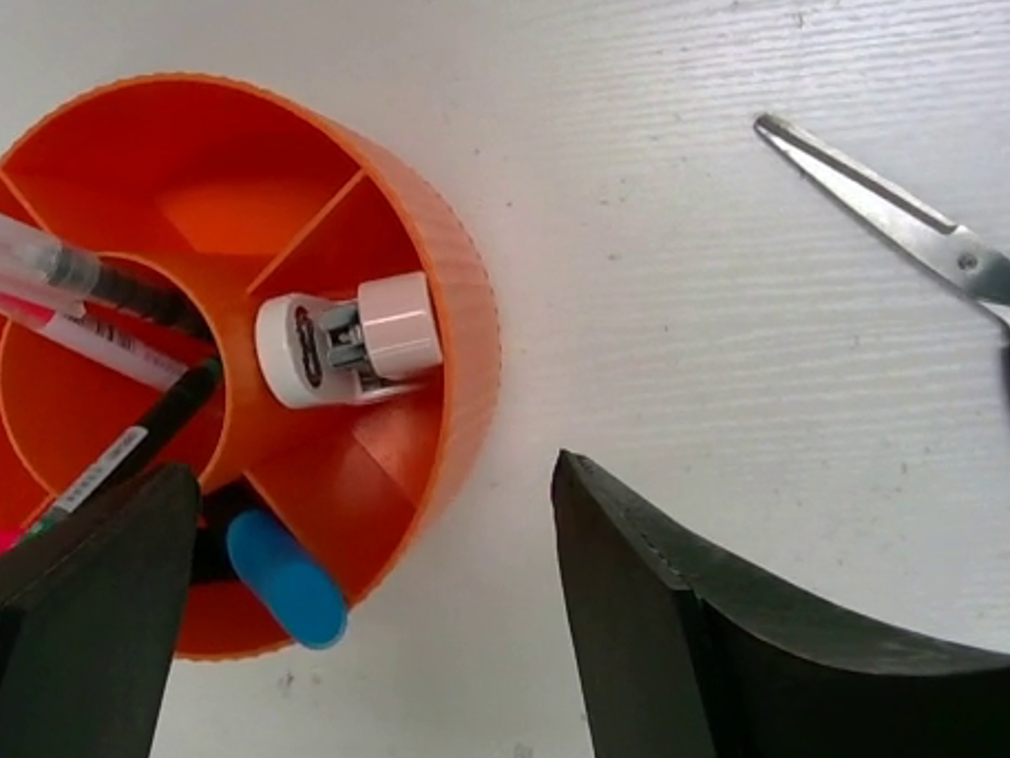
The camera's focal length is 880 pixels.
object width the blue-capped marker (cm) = 1.5
